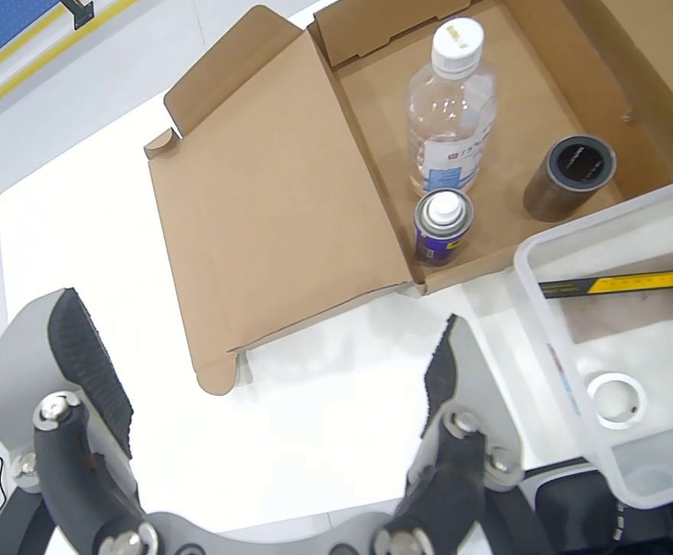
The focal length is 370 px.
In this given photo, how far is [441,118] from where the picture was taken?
28.2 centimetres

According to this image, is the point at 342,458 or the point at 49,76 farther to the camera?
the point at 49,76

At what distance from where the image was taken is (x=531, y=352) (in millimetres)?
367

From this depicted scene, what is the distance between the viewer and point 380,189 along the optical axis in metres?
0.389

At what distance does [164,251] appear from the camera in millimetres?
464

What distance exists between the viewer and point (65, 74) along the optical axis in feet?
5.795

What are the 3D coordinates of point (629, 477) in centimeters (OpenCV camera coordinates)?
(25.1, 17.0, 32.1)

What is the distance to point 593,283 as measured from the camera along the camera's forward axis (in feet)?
1.181

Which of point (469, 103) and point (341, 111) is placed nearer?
point (469, 103)

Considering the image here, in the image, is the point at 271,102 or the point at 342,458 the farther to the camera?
the point at 271,102

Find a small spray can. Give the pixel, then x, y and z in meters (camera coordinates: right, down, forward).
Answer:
(442, 228), at (0.082, -0.038, 0.305)

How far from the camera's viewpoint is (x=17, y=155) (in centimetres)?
169.5

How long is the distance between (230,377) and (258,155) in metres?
0.253

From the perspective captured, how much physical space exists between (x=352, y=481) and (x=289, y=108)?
1.329 feet

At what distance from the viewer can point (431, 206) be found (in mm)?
303

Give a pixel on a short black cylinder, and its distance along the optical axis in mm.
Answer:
[569, 179], 350 mm

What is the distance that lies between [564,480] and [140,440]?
46.1 centimetres

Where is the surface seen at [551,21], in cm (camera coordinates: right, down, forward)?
(20.7, -24.7, 38.4)

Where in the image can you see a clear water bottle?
[451,118]

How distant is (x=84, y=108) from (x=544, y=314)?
7.026 feet
